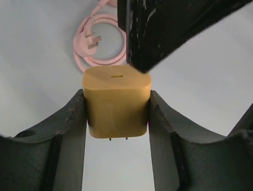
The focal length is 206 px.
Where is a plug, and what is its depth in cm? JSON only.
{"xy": [117, 104], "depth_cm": 12.9}
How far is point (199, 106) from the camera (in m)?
0.331
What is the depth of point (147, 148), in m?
0.305
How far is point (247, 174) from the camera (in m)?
0.038
